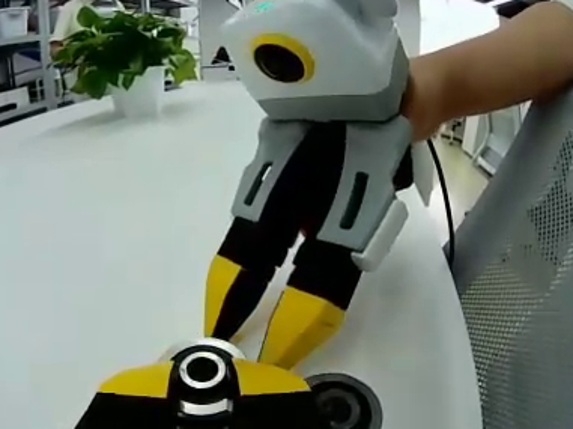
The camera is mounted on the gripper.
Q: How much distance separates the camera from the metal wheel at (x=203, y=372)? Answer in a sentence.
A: It's roughly 118 mm from the lens.
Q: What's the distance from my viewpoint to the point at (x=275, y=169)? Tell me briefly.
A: Approximately 161 mm.
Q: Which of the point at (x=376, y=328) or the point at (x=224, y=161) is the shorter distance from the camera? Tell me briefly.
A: Looks like the point at (x=376, y=328).
